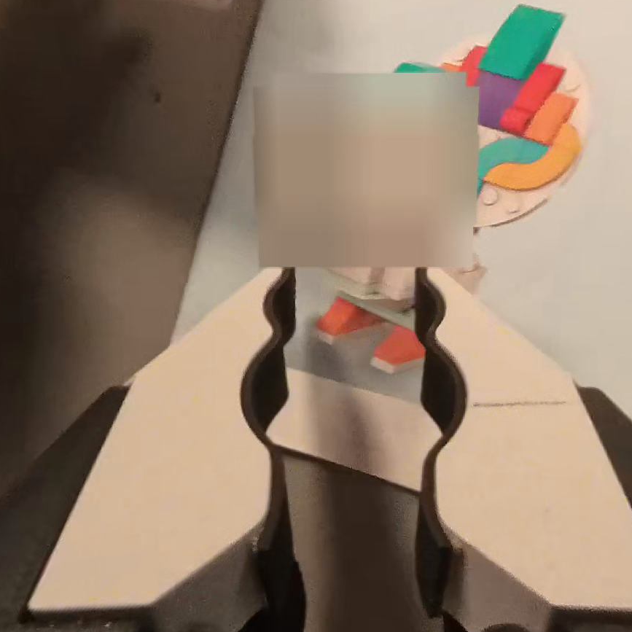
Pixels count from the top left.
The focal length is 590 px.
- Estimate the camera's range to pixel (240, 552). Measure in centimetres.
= 7.0
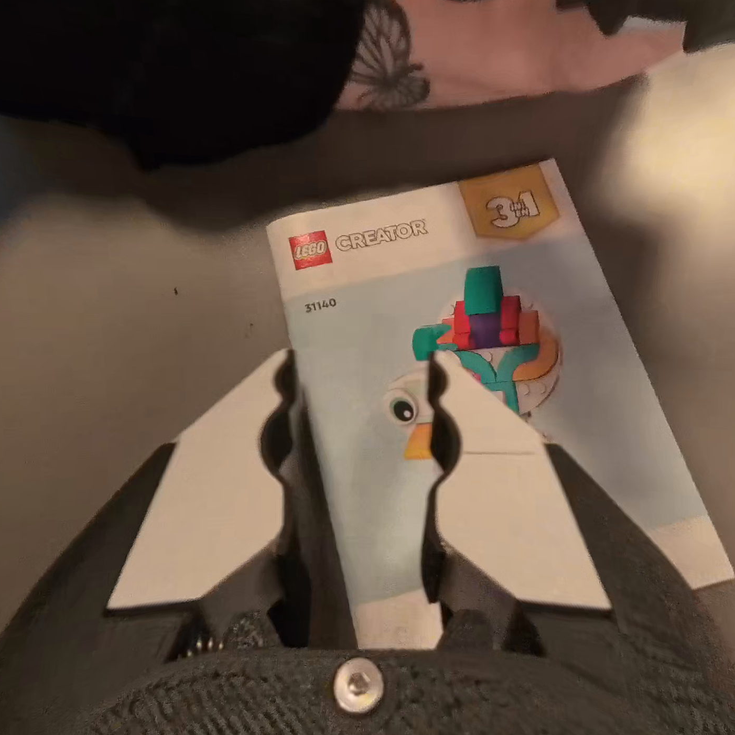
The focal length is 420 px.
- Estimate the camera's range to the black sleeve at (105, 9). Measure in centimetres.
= 16.4
